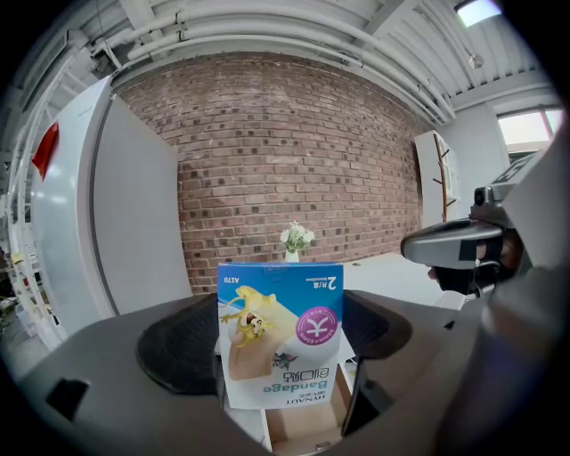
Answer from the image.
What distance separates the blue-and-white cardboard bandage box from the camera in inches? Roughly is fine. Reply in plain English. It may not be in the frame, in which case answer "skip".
Somewhere near 3 in.
